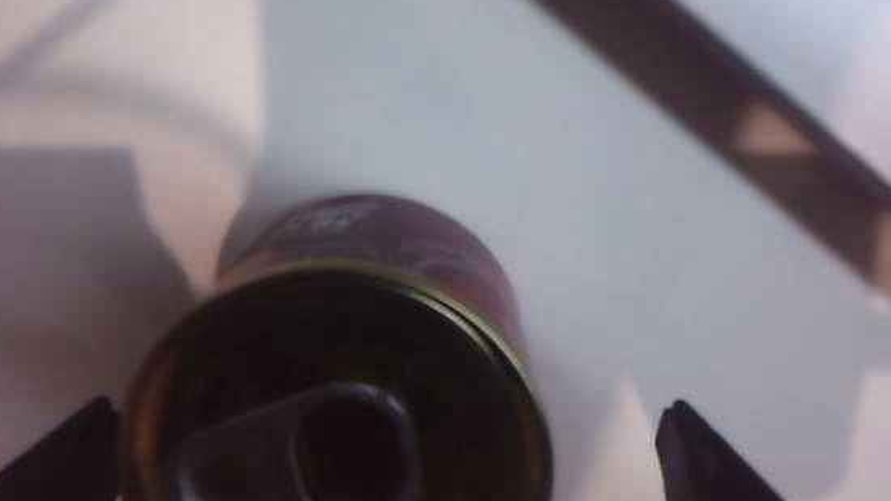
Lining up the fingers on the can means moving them 0.6 cm to the left and 0.5 cm up.
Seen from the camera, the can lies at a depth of 9.5 cm.
